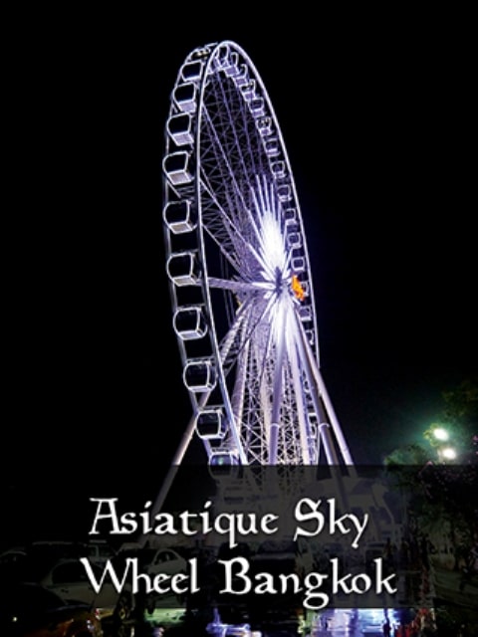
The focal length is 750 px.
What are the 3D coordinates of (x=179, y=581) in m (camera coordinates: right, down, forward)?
(-0.83, 3.70, 10.54)

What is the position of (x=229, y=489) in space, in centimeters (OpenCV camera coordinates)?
(-38, 695, 3048)

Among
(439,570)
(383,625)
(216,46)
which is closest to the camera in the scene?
(383,625)

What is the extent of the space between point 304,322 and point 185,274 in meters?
11.5

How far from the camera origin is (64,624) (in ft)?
25.6

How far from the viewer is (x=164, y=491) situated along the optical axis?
24812 mm

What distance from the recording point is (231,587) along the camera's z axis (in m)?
10.3

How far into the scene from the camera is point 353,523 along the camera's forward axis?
464 inches

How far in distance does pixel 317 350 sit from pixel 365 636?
21682mm

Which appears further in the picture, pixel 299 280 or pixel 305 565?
pixel 299 280

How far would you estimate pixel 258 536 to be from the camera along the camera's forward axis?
37.3 ft

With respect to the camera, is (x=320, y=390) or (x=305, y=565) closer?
(x=305, y=565)

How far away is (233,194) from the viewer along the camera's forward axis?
77.9ft

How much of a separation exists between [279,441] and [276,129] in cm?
1227

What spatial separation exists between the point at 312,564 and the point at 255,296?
35.2ft

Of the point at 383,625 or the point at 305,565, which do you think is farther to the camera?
the point at 305,565

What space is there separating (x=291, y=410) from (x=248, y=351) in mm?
4190

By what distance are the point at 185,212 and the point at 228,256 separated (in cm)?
429

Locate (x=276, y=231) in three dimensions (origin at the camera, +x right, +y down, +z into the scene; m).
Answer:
(1.33, -3.10, 26.67)

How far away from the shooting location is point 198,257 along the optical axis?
1995 cm

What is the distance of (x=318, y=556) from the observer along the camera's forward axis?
1662cm

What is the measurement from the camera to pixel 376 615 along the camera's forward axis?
40.8 feet

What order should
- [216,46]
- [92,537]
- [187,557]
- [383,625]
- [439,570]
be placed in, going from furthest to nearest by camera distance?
[439,570], [216,46], [92,537], [187,557], [383,625]
